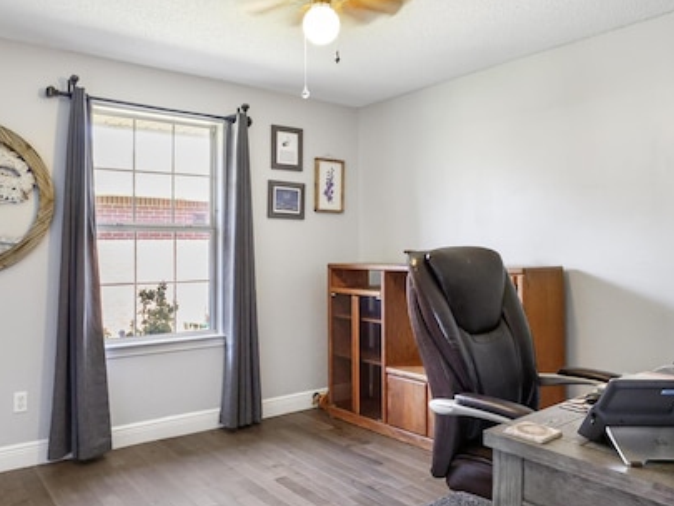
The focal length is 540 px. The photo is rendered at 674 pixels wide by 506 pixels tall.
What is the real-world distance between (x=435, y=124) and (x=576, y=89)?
3.39 feet

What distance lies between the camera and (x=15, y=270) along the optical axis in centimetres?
300

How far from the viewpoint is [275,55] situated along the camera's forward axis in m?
3.34

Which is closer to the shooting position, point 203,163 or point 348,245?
point 203,163

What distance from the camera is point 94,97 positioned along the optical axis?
327 cm

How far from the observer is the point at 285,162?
4.14m

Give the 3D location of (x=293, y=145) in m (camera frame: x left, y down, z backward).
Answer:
(0.34, -0.82, -4.19)

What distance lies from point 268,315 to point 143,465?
4.53 feet

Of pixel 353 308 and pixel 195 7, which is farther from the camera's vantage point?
pixel 353 308

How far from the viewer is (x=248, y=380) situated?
372 centimetres

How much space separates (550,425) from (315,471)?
194cm

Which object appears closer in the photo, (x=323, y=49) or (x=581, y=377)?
(x=581, y=377)

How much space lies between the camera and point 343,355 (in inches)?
163

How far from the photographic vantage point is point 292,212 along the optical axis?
417 centimetres

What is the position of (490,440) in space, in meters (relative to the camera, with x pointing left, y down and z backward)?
(-0.35, 0.43, -1.24)

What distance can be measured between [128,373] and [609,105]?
326 cm

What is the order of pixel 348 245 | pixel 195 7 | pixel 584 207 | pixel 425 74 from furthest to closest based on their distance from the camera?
1. pixel 348 245
2. pixel 425 74
3. pixel 584 207
4. pixel 195 7

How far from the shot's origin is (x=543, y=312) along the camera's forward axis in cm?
309

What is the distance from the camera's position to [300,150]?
13.9 feet

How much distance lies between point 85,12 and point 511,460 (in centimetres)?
276

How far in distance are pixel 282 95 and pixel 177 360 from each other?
211 centimetres

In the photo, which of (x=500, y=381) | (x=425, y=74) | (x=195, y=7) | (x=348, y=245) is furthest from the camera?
(x=348, y=245)

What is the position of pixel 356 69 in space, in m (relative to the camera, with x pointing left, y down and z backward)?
(-0.12, -1.20, -3.60)
